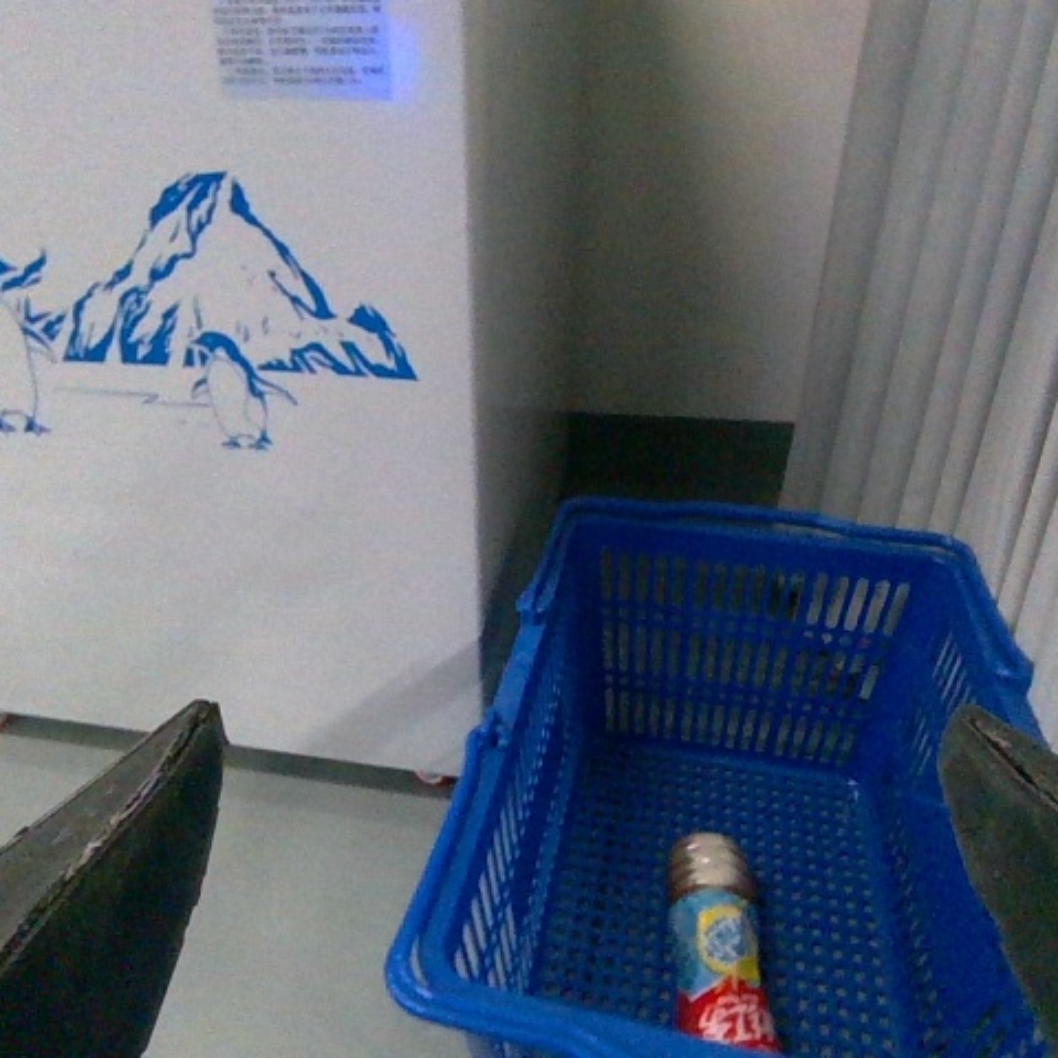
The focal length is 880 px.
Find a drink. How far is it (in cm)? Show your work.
Pixel: (721, 962)
Edge pixels: (673, 952), (756, 938)
Apparent size = sqrt((756 - 673)**2 + (952 - 938)**2) = 84 px
True size ~ 5.6 cm
Distance from the camera = focal length * true size / apparent size = 880 * 5.6 / 84 = 58.7 cm
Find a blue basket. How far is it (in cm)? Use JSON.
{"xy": [459, 924], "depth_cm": 41.7}
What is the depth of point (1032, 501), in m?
0.59
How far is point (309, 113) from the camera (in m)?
0.47
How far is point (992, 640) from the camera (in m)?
0.49
